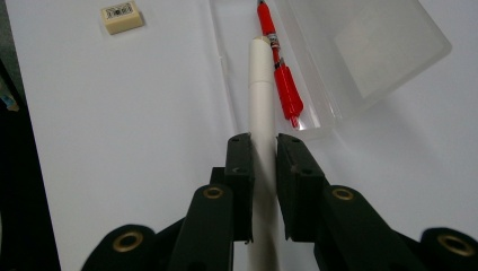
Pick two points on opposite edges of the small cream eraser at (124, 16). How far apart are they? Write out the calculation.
Physical size ≈ 3.2 cm
Opposite edges: (104, 22), (139, 12)
Apparent size = √((139 - 104)² + (22 - 12)²) = 36 px
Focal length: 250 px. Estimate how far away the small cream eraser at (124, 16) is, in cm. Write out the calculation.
Distance from the camera = focal length · physical size / apparent size = 250 · 3.2 / 36 = 22.2 cm
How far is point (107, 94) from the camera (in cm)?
20.1
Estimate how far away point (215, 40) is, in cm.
22.9
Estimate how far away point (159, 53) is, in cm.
22.1
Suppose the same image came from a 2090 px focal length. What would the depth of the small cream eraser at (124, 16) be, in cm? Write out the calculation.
Distance from the camera = focal length · physical size / apparent size = 2090 · 3.2 / 36 = 185.8 cm
